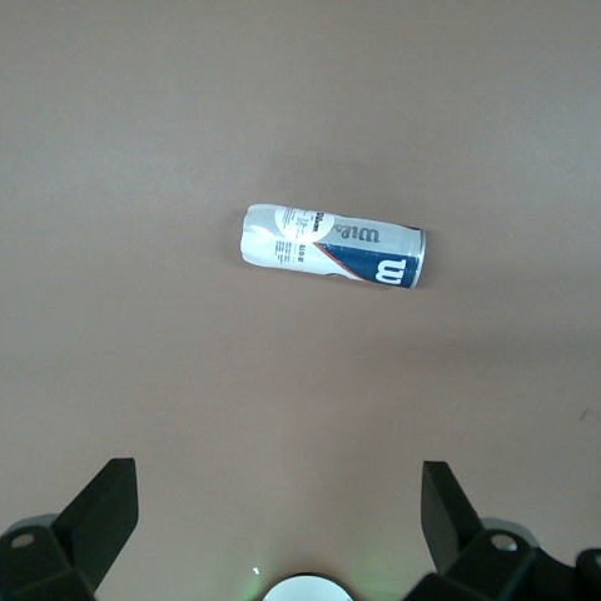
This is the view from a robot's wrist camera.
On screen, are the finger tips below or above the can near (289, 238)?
The finger tips appear below the can near (289, 238) in the photo.
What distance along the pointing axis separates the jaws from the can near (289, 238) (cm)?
The can near (289, 238): 40.2 cm.
